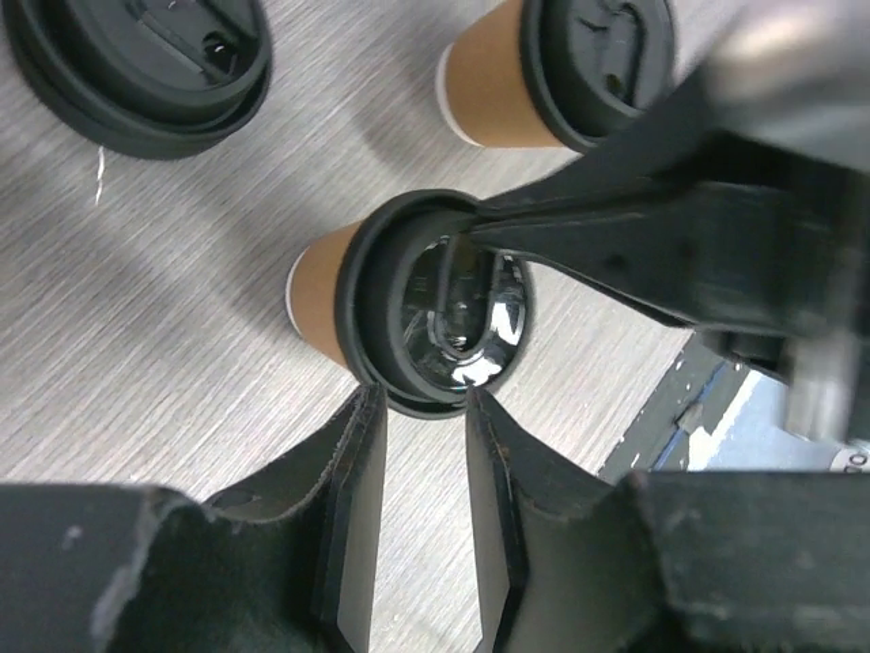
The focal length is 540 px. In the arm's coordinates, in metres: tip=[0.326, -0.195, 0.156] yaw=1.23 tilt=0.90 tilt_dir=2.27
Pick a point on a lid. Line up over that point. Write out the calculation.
Lid: at (152, 78)
Where the gripper would land: (355, 366)
Gap right in the picture ≈ -0.054 m
Gap up in the picture ≈ 0.099 m
Picture right, in the arm's axes = (cos(yaw), sin(yaw)) = (cos(1.23), sin(1.23)) = (0.334, 0.942)
Picture up, in the arm's axes = (-sin(yaw), cos(yaw)) = (-0.942, 0.334)
Move = gap right × picture right + gap up × picture up = -0.054 × (0.334, 0.942) + 0.099 × (-0.942, 0.334) = (-0.111, -0.018) m
Goal = tip + move = (0.326, -0.195) + (-0.111, -0.018) = (0.215, -0.213) m
Length of the move = √((-0.111)² + (-0.018)²) = 0.112 m
Lined up before the move (within 0.02 m)? 0.112 ≥ 0.02, so no
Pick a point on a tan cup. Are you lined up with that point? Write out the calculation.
Tan cup: at (484, 101)
Where the gripper would land: (355, 366)
Gap right in the picture ≈ 0.091 m
Gap up in the picture ≈ 0.113 m
Picture right, in the arm's axes = (cos(yaw), sin(yaw)) = (cos(1.23), sin(1.23)) = (0.334, 0.942)
Picture up, in the arm's axes = (-sin(yaw), cos(yaw)) = (-0.942, 0.334)
Move = gap right × picture right + gap up × picture up = 0.091 × (0.334, 0.942) + 0.113 × (-0.942, 0.334) = (-0.076, 0.123) m
Goal = tip + move = (0.326, -0.195) + (-0.076, 0.123) = (0.250, -0.072) m
Length of the move = √((-0.076)² + 0.123²) = 0.145 m
Lined up (within 0.02 m)? 0.145 ≥ 0.02, so no
